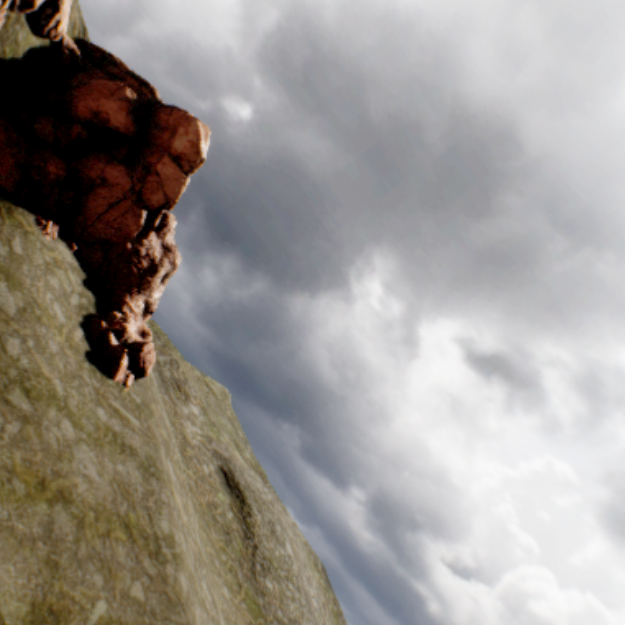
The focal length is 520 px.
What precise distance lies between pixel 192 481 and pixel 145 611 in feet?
73.3

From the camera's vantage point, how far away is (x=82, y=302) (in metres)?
22.0

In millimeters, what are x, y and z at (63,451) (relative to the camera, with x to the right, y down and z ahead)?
(-7101, 3936, 15737)

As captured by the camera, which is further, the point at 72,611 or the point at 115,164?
the point at 115,164

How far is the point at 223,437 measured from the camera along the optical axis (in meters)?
51.3

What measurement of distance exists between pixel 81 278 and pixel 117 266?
212 centimetres

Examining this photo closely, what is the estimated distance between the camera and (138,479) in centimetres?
1880

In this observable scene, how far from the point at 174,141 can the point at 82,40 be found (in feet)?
21.9

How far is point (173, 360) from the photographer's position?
50.9 metres

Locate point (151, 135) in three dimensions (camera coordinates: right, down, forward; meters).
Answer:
(-7.42, -8.28, 24.44)

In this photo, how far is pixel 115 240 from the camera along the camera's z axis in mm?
24185

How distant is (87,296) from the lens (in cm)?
2260

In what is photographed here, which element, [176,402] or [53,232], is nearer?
[53,232]

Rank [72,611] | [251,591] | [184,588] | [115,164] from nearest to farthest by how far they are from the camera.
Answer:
1. [72,611]
2. [184,588]
3. [115,164]
4. [251,591]

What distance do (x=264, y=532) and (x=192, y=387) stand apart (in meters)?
15.6

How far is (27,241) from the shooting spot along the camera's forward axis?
766 inches

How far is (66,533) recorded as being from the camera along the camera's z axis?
14218mm

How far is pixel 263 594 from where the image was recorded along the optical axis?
34.5 m

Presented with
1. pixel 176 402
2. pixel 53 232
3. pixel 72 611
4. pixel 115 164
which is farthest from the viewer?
pixel 176 402

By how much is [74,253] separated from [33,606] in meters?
14.4

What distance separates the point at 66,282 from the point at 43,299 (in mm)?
2538

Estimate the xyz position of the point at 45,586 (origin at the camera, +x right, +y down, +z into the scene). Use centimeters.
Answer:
(-607, 620, 1274)

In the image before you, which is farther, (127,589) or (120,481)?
(120,481)
